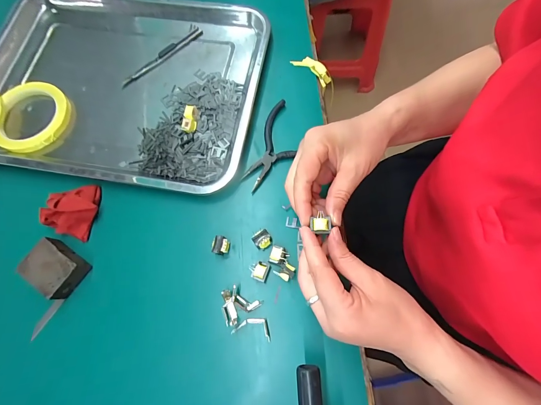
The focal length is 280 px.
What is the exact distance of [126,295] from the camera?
310 millimetres

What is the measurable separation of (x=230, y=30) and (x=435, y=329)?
0.44 meters

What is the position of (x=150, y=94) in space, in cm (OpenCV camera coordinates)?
(-16.7, -15.0, 39.0)

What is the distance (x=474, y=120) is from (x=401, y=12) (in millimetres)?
1638

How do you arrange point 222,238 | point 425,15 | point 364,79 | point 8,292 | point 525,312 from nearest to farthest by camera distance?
point 525,312 < point 222,238 < point 8,292 < point 364,79 < point 425,15

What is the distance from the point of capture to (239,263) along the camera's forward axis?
0.31 metres

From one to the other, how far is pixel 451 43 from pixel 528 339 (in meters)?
1.91

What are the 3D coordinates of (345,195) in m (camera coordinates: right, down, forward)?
(0.070, -0.007, 0.264)

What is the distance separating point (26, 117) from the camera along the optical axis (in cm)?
38.6

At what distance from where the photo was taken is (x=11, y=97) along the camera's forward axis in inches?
14.99

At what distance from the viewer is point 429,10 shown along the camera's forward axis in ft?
4.86

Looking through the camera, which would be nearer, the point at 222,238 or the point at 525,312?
the point at 525,312

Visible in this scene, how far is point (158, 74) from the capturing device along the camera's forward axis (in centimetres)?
39.9

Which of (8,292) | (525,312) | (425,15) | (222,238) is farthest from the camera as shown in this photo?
(425,15)

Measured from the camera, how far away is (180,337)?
29.8 centimetres

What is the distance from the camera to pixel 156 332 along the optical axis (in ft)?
0.99

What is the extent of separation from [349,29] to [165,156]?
1333mm

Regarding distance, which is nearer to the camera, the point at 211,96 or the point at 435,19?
the point at 211,96

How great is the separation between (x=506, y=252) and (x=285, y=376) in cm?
21.3

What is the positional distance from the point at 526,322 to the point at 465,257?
0.185 ft

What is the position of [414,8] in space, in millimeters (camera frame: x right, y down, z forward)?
(757, -1020, 1477)

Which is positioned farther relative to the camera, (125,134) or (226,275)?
(125,134)

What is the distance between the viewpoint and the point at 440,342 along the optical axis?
0.725ft
